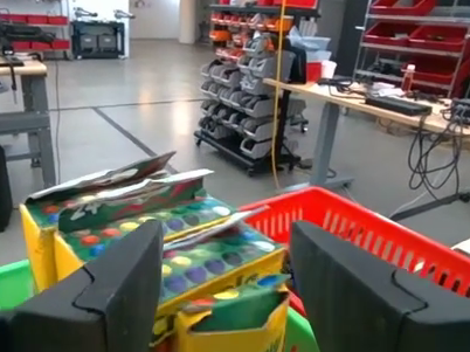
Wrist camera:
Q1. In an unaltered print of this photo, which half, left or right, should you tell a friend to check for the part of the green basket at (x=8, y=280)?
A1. Left.

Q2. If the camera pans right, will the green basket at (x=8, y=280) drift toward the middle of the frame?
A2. No.

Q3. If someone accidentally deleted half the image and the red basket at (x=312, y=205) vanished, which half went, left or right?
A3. Right.

